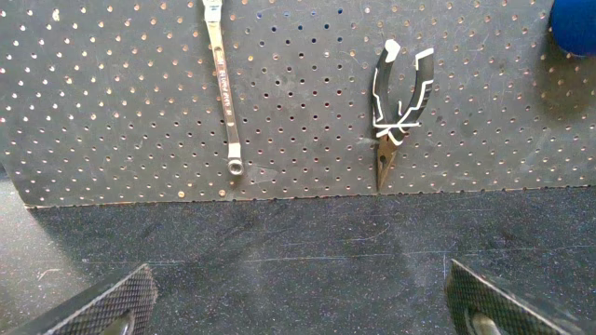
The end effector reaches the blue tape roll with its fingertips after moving twenty-five centimetres to the right, six centimetres up and twenty-six centimetres forward.
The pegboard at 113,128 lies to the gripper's left.
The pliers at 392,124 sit twenty-six centimetres from the gripper's fingertips.
